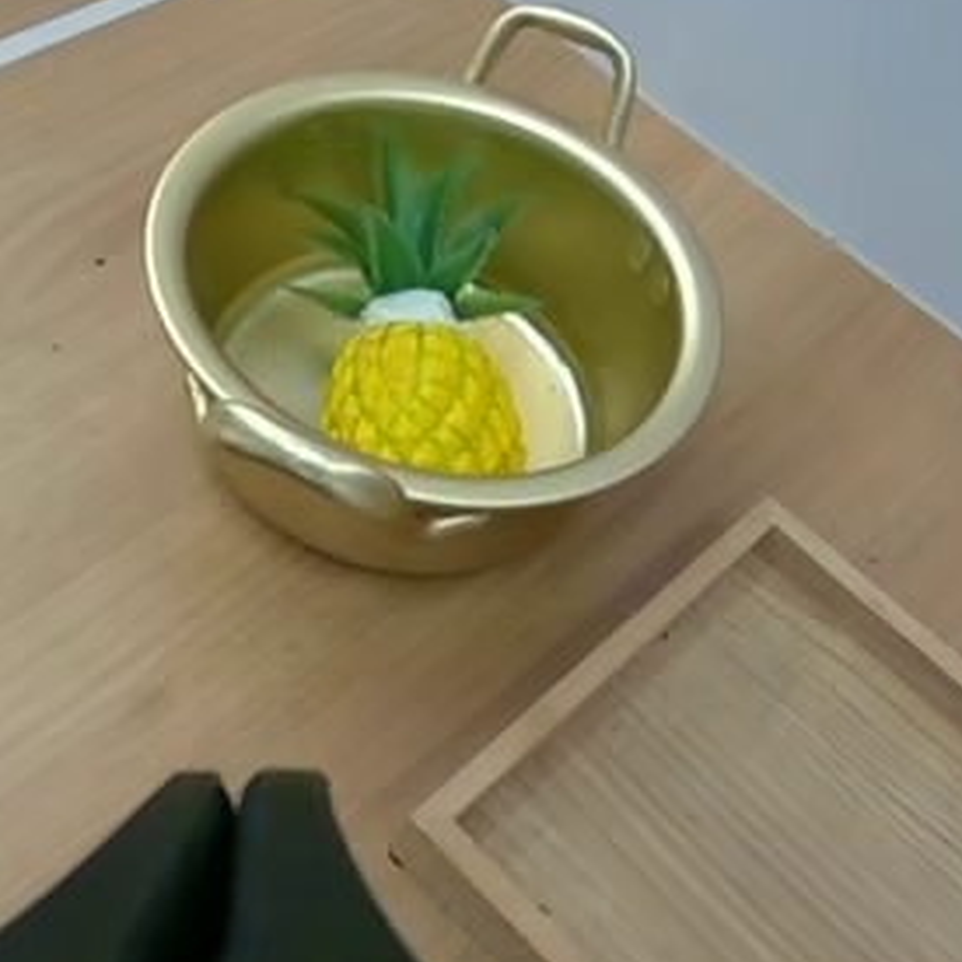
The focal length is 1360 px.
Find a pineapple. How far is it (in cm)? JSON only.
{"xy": [414, 390], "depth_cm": 37.5}
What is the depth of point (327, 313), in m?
0.456
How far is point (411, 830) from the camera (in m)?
0.340
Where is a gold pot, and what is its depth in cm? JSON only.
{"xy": [617, 362], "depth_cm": 43.7}
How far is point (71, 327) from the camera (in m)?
0.440
